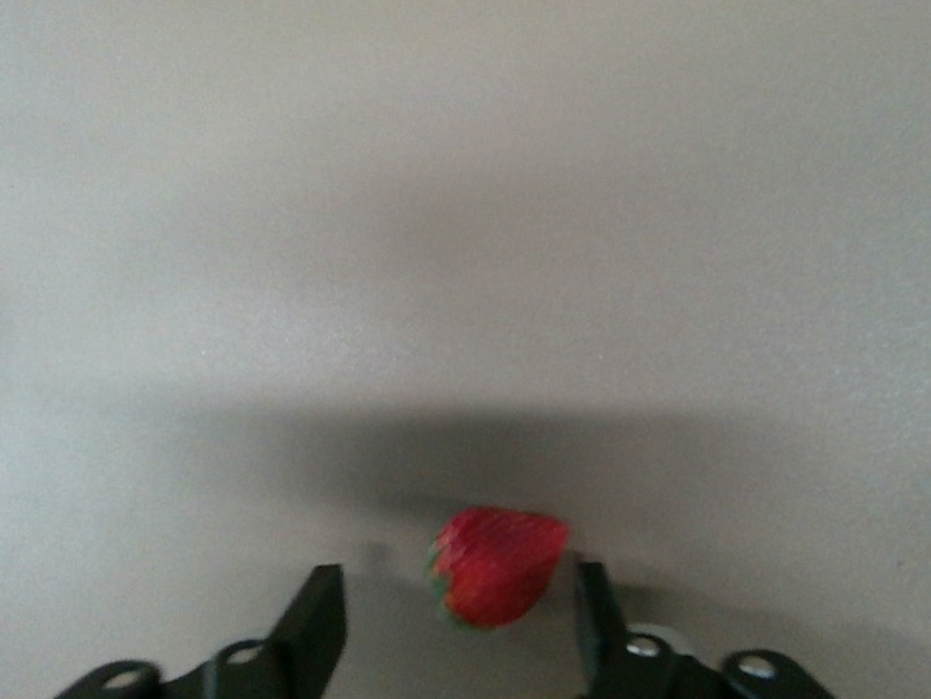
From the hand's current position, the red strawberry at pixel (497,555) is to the right.
